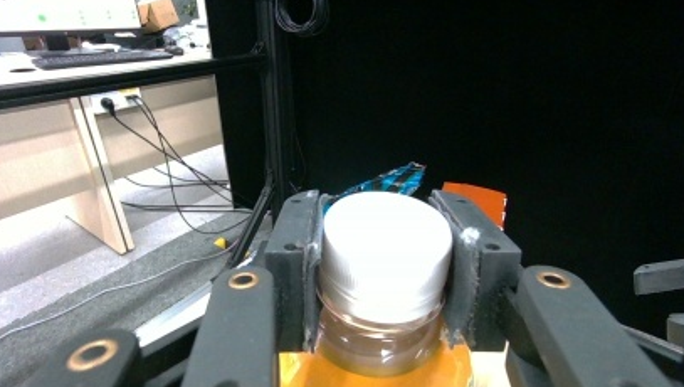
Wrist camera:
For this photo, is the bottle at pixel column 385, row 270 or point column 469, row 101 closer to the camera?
bottle at pixel column 385, row 270
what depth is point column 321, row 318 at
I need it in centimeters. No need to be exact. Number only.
8
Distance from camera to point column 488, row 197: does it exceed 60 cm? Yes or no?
No.
